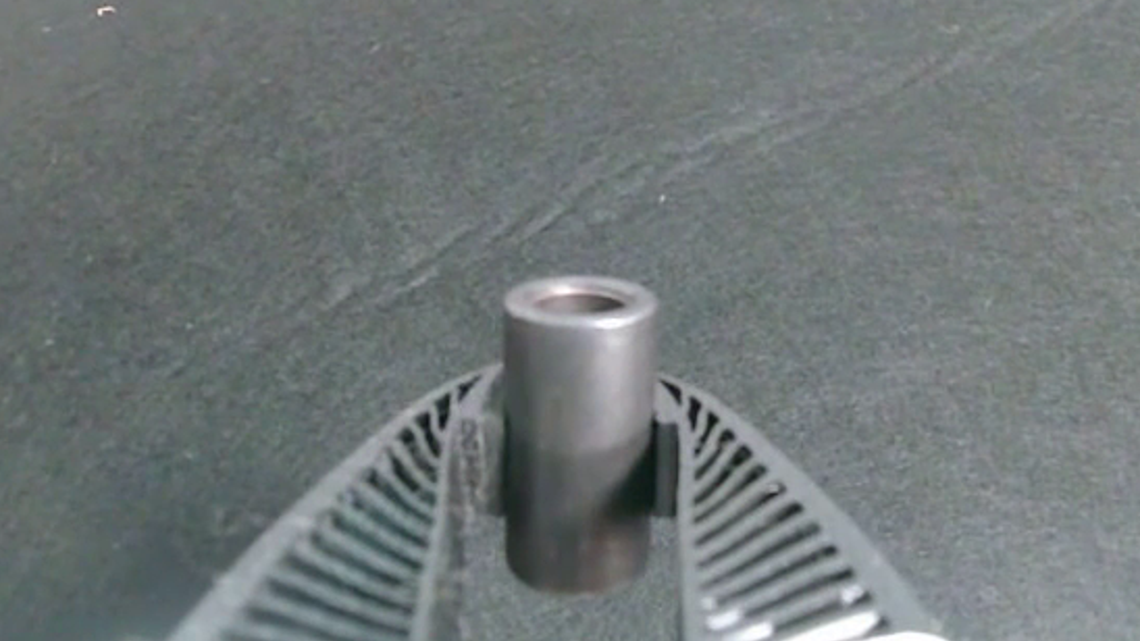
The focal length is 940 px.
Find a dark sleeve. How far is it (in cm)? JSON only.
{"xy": [581, 346], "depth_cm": 11.4}
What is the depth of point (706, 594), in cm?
9.0
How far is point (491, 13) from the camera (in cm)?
31.7
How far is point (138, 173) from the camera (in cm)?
26.6
